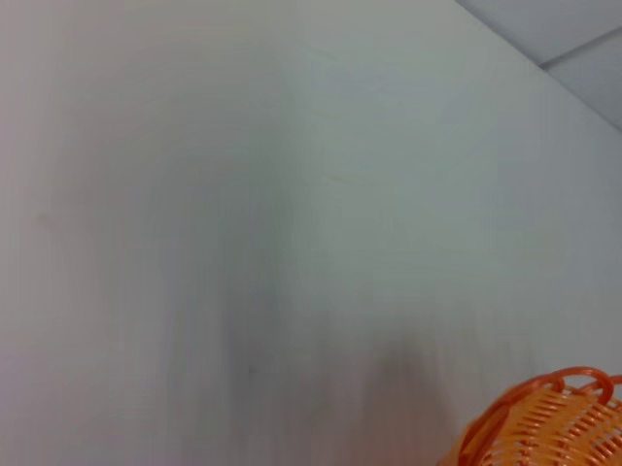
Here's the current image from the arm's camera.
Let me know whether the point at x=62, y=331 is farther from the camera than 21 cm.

No

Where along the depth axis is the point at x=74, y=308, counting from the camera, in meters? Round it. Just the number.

0.16

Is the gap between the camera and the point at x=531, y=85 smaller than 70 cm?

Yes

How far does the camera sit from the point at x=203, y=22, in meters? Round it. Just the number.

0.23

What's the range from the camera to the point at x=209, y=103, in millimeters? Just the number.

223

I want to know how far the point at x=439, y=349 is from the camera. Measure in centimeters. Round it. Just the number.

28

